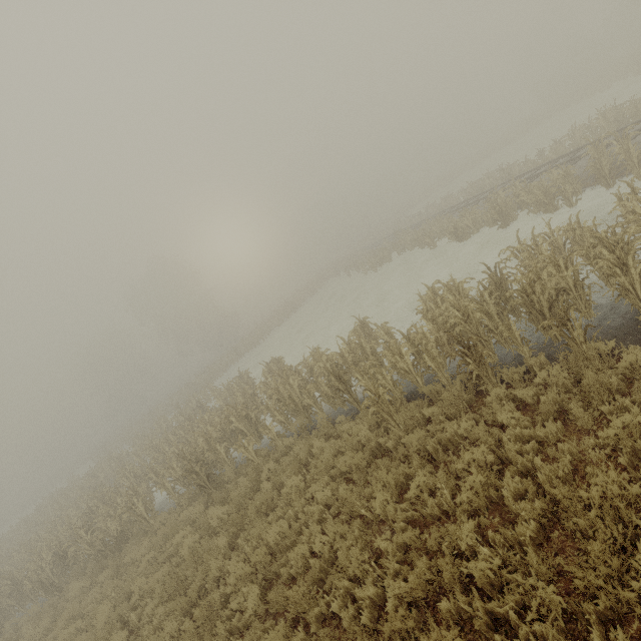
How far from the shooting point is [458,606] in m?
4.16

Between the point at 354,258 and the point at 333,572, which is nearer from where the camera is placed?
the point at 333,572

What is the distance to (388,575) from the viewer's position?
5.02 meters

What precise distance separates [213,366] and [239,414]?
25345 millimetres

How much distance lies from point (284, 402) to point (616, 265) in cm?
1004

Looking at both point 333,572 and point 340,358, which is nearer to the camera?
point 333,572

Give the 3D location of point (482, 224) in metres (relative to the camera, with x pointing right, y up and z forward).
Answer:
(9.78, 5.78, 19.38)

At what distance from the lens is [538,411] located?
18.3 ft

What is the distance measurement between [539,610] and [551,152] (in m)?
24.8

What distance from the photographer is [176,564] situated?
30.5 feet

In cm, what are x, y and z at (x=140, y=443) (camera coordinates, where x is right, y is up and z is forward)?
(-1409, -962, 2512)

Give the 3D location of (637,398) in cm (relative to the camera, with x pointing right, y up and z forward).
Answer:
(452, -111, 457)

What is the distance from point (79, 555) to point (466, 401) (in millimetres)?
15548

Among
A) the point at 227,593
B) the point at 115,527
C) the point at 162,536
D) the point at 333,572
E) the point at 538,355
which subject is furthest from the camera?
the point at 115,527

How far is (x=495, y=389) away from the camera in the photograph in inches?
254

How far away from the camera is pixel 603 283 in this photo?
8109 millimetres

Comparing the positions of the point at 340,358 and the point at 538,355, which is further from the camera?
the point at 340,358

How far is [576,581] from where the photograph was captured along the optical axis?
3.32m

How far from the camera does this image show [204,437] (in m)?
13.1

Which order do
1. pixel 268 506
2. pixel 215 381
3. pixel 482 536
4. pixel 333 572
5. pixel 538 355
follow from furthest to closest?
pixel 215 381 → pixel 268 506 → pixel 538 355 → pixel 333 572 → pixel 482 536

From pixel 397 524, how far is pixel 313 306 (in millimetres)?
33073
